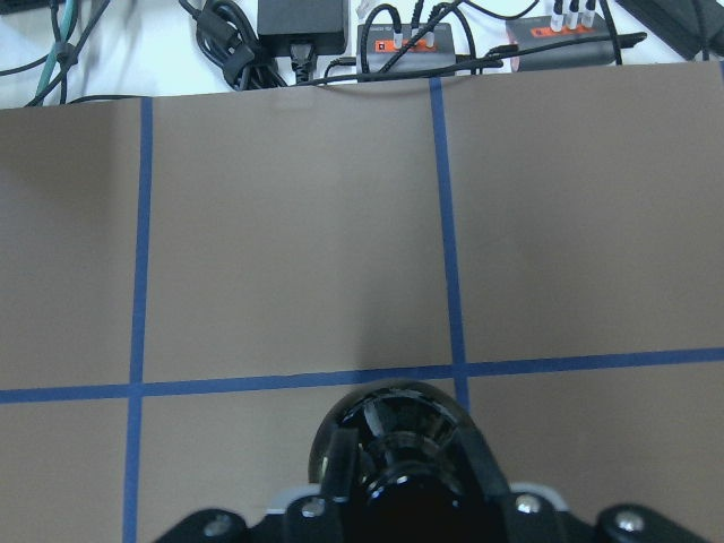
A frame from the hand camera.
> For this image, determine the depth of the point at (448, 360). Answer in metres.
The depth is 0.386 m.
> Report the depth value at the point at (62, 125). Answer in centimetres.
Roughly 43.5 cm.
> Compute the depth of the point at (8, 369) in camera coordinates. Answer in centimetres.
It's 39.3 cm away.
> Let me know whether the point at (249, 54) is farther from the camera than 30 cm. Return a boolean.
True
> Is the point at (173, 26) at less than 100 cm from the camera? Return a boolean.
True
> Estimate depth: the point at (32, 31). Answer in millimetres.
The depth is 536 mm.
